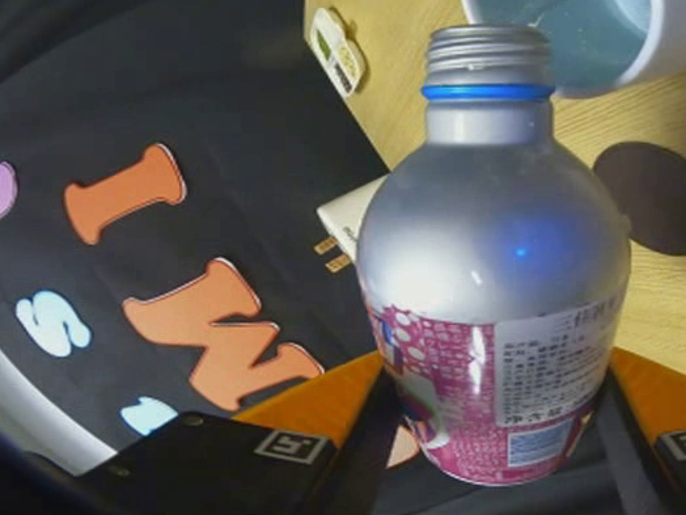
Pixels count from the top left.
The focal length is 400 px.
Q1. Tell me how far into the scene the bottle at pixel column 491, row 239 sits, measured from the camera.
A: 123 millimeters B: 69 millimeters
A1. B

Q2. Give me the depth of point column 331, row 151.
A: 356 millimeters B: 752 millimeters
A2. B

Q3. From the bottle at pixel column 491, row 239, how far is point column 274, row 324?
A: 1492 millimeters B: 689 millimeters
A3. B

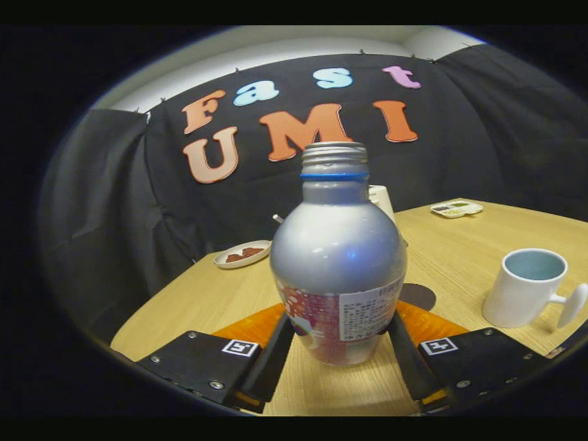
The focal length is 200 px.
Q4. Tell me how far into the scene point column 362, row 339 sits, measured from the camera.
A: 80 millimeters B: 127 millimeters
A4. A

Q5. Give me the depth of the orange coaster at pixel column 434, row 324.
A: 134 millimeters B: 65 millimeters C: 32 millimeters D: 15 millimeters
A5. B

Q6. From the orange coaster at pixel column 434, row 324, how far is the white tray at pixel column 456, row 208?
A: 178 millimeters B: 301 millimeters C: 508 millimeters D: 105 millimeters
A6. C

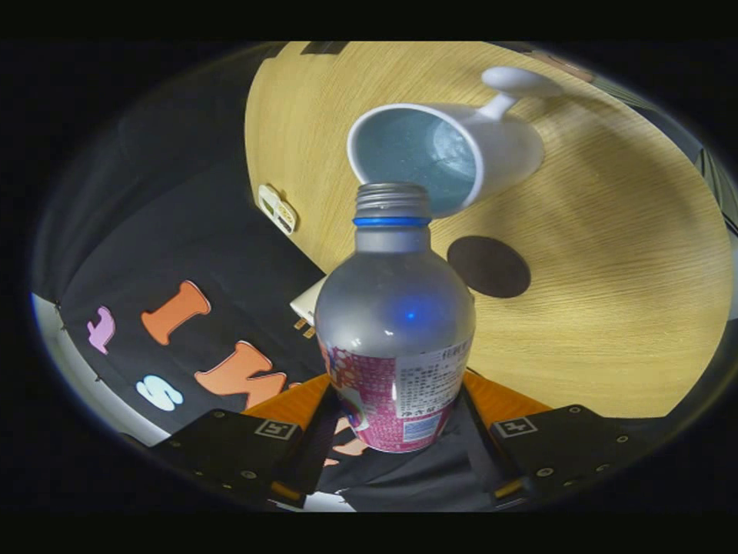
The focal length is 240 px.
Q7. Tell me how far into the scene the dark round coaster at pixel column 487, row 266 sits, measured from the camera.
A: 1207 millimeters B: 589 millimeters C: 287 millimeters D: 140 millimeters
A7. C

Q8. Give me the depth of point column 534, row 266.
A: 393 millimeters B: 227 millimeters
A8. B

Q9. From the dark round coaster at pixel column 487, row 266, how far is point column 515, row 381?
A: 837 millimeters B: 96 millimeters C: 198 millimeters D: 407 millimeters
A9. D

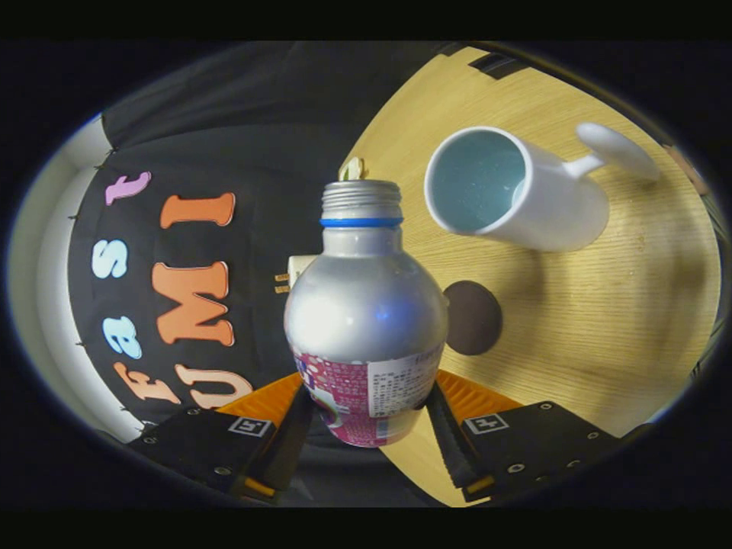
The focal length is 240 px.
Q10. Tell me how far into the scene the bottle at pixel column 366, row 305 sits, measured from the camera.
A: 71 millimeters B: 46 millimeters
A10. A

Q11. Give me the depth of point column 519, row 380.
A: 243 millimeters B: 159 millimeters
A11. B

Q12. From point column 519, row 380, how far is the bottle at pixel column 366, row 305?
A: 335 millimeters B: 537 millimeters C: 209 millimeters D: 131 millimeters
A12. C

